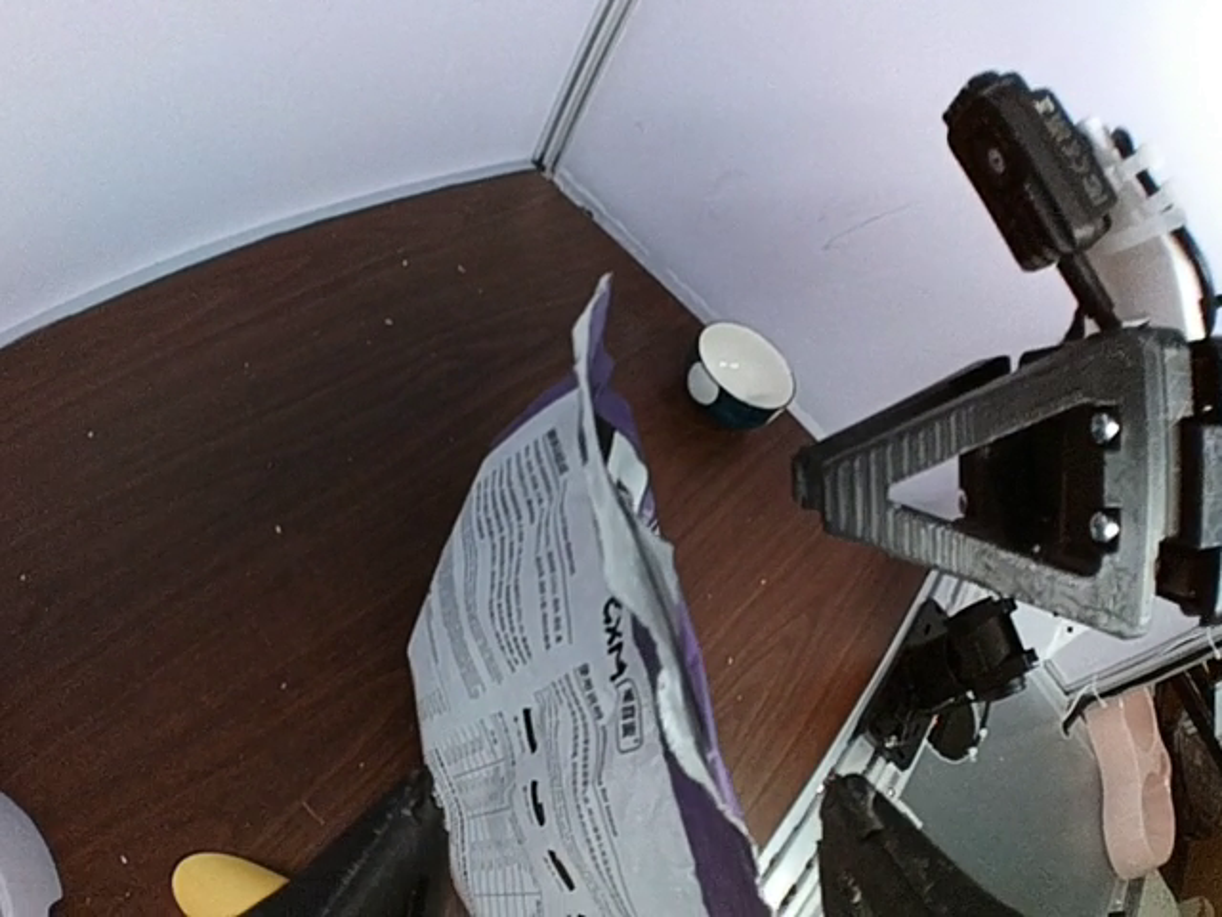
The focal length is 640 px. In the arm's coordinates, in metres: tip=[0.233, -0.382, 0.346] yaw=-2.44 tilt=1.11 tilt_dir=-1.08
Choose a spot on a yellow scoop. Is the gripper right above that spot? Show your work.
Yellow scoop: pixel (214, 883)
Going straight down, the gripper lands at: (418, 857)
Gap right in the image ~ -0.122 m
Gap up in the image ~ -0.042 m
Image right, in the arm's axes = (cos(yaw), sin(yaw)) = (cos(-2.44), sin(-2.44)) = (-0.764, -0.645)
Image up, in the arm's axes = (-sin(yaw), cos(yaw)) = (0.645, -0.764)
Move = gap right * image right + gap up * image up = -0.122 * (-0.764, -0.645) + (-0.042) * (0.645, -0.764) = (0.066, 0.111) m
Goal = tip + move = (0.233, -0.382) + (0.066, 0.111) = (0.299, -0.271) m
Distance to move = sqrt(0.066**2 + 0.111**2) = 0.129 m
Lined up (within 0.02 m)? 0.129 >= 0.02, so no
